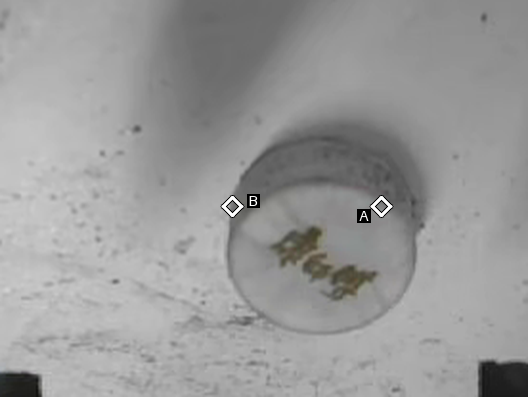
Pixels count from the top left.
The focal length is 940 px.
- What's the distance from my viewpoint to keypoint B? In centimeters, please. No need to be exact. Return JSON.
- {"result_cm": 14}
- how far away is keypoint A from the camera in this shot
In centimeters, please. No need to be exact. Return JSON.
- {"result_cm": 13}
